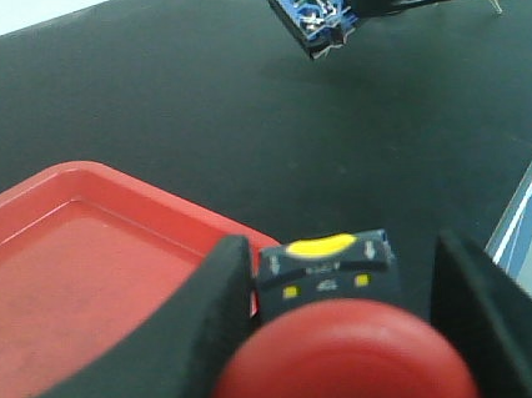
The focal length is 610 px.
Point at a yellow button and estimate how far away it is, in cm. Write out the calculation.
Location: (326, 247)
Edge pixels: (288, 253), (352, 242)
Size in pixels = sqrt((352 - 288)^2 + (253 - 242)^2) = 65 px
Actual size: about 1.3 cm
Depth = focal length * actual size / size in pixels = 610 * 1.3 / 65 = 12.2 cm
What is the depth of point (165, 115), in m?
0.728
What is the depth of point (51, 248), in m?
0.541
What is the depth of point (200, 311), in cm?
8.6
